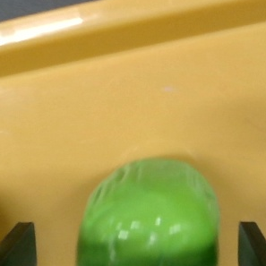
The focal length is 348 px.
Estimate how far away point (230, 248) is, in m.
0.20
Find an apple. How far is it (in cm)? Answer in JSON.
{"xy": [149, 250], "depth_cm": 13.5}
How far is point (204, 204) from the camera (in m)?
0.15
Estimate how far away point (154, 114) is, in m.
0.20
